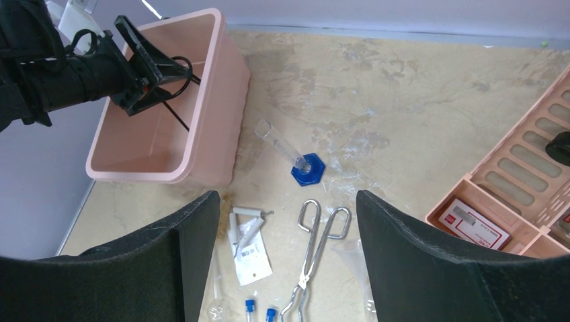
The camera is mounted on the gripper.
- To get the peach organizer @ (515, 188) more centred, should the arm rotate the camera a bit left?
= no
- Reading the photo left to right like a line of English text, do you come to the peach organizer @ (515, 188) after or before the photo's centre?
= after
